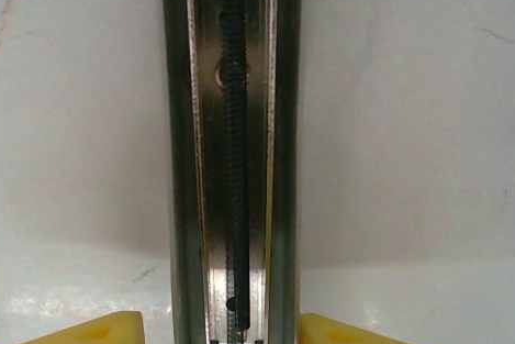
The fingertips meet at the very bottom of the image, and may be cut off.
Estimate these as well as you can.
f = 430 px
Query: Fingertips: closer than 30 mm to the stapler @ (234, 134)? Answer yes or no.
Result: no
